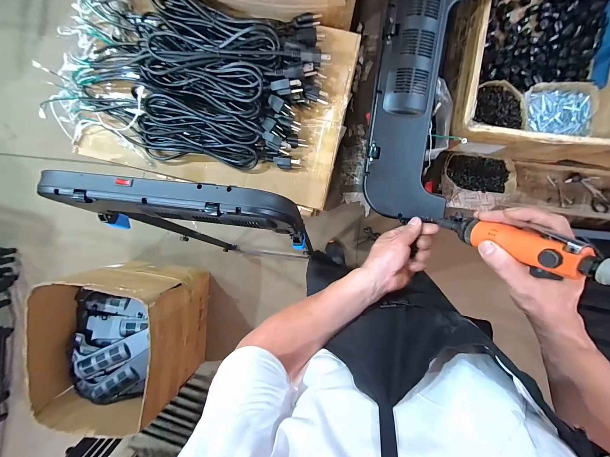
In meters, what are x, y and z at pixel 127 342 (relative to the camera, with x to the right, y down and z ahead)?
(-0.832, 0.537, 1.216)

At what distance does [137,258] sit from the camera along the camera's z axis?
1539 millimetres

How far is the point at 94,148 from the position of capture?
54.5cm

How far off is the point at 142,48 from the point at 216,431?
60.0 cm

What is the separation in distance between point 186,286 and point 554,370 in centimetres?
130.8

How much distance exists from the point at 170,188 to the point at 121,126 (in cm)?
23.6

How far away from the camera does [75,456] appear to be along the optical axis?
3.787 feet

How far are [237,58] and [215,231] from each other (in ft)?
3.444

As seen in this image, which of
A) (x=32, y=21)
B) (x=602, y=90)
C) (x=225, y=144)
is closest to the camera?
(x=225, y=144)

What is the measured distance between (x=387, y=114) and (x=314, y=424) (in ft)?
1.675

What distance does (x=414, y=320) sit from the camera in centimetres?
36.1

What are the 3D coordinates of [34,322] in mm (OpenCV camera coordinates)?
(-1100, 381, 1054)

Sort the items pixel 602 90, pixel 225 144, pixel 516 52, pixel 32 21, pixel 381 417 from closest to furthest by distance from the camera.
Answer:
pixel 381 417 → pixel 225 144 → pixel 602 90 → pixel 516 52 → pixel 32 21

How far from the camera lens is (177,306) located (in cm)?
119.3

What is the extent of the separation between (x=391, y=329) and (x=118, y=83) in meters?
0.705

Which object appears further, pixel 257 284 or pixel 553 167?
pixel 257 284

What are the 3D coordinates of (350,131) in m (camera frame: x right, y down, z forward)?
(0.101, -0.216, 0.577)

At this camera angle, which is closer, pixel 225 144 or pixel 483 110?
pixel 225 144

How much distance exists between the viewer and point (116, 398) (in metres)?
1.257

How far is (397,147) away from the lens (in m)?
0.519

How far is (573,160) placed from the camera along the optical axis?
69.1 centimetres

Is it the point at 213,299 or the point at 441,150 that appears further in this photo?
the point at 213,299

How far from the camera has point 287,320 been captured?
1.379 ft
